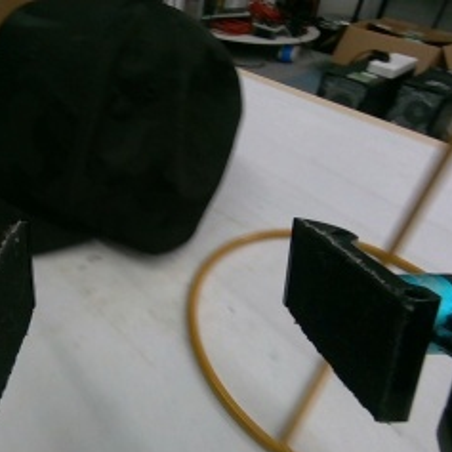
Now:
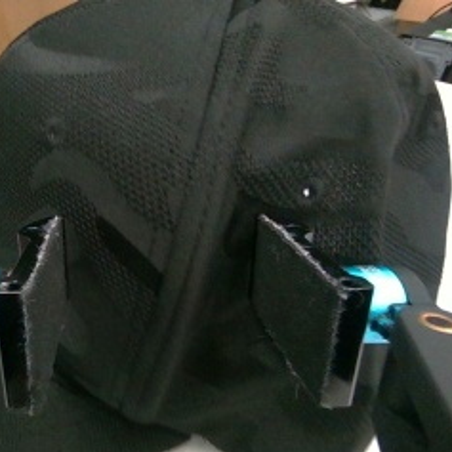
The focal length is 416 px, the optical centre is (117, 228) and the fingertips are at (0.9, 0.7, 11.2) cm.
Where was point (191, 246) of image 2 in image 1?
[90, 109]
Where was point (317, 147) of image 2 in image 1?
[153, 70]
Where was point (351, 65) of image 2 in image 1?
[172, 36]
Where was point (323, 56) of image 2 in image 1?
[160, 30]
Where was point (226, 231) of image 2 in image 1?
[108, 103]
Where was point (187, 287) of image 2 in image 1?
[87, 128]
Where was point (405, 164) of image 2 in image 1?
[204, 91]
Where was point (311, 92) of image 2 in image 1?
[153, 45]
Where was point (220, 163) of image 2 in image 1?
[105, 69]
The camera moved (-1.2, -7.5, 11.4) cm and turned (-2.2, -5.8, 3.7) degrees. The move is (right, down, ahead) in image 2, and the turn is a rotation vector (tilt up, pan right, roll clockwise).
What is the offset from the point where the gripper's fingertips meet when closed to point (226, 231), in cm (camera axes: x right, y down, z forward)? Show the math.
Match in image 1: (108, 103)
Lens distortion: small
With the camera's turn undone = (108, 103) rotated by (2.2, 5.8, -3.7) degrees = (142, 85)
Shift in y = 85 - 231 = -146 px
Pixels from centre = 85 - 228 = -143 px
Depth = (focal length * move down - pixels from centre * move ahead) / shift = (416 * (-7.5) - (-143) * 11.4) / (-146) = (-3120 - (-1630.2)) / (-146) = -1489.8 / (-146) = 10.2 cm
Right of the camera = (x - centre x) * depth / focal length = (226 - 117) * 10.2 / 416 = 2.7 cm
Down from the camera = (y - centre y) * depth / focal length = (231 - 228) * 10.2 / 416 = 0.1 cm
From the fingertips = (right, down, depth) - fingertips = (2.7, 0.1, 10.2) - (0.9, 0.7, 11.2) = (1.8, -0.6, -1.0) cm
Between the fingers? yes
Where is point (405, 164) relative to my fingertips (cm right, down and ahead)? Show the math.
Match in image 1: (204, 91)
Lens distortion: small
With the camera's turn undone = (204, 91) rotated by (2.2, 5.8, -3.7) degrees = (241, 62)
Shift in x = 241 - 405 = -164 px
Pixels from centre = 241 - 117 = 124 px
Depth = (focal length * move right - pixels from centre * move ahead) / shift = (416 * (-1.2) - 124 * 11.4) / (-164) = (-499.2 - 1413.6) / (-164) = -1912.8 / (-164) = 11.7 cm
Right of the camera = (x - centre x) * depth / focal length = (405 - 117) * 11.7 / 416 = 8.1 cm
Down from the camera = (y - centre y) * depth / focal length = (164 - 228) * 11.7 / 416 = -1.8 cm
From the fingertips = (right, down, depth) - fingertips = (8.1, -1.8, 11.7) - (0.9, 0.7, 11.2) = (7.2, -2.5, 0.5) cm
Between the fingers? no
